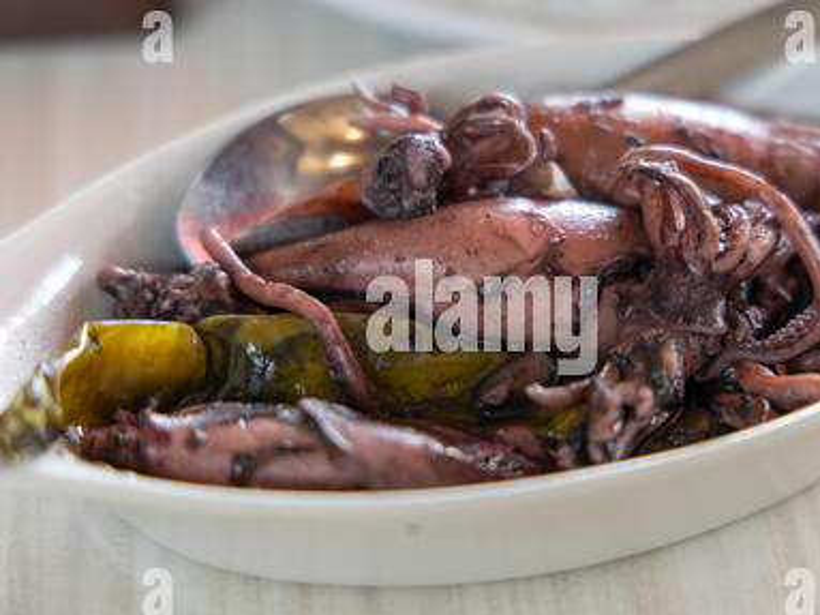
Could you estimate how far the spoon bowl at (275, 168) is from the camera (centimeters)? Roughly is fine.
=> 34 centimeters
